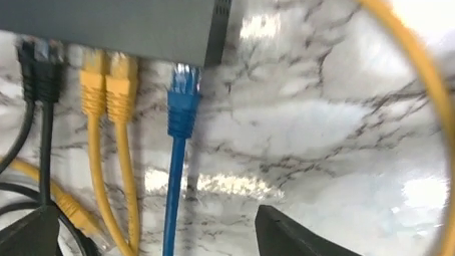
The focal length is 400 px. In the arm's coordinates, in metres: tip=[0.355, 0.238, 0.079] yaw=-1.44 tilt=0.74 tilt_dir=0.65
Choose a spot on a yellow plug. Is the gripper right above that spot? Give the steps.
Yellow plug: at (122, 81)
Where the gripper would land: (206, 177)
Error right in the image ≈ -0.035 m
Error up in the image ≈ 0.048 m
Image right, in the arm's axes = (cos(yaw), sin(yaw)) = (cos(-1.44), sin(-1.44)) = (0.130, -0.991)
Image up, in the arm's axes = (-sin(yaw), cos(yaw)) = (0.991, 0.130)
Move = error right × image right + error up × image up = -0.035 × (0.130, -0.991) + 0.048 × (0.991, 0.130) = (0.043, 0.041) m
Goal = tip + move = (0.355, 0.238) + (0.043, 0.041) = (0.398, 0.279) m
Length of the move = √(0.043² + 0.041²) = 0.059 m
Lined up (within 0.02 m)? 0.059 ≥ 0.02, so no
